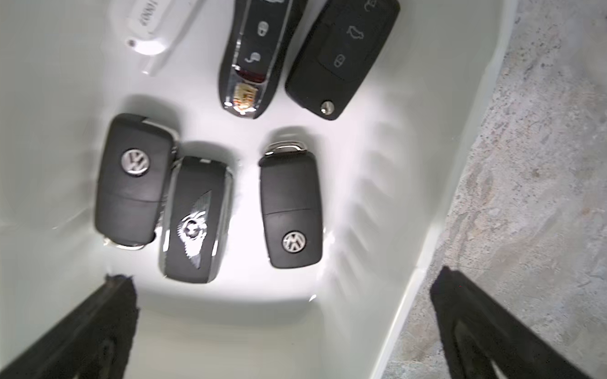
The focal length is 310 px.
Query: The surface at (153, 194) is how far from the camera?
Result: about 15.6 cm
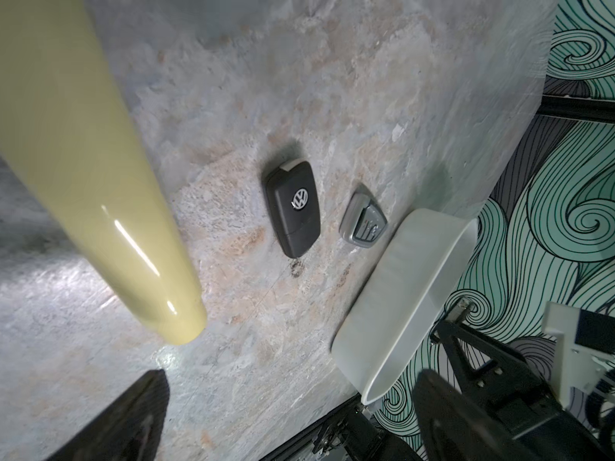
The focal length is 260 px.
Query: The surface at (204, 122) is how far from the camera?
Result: about 11.5 cm
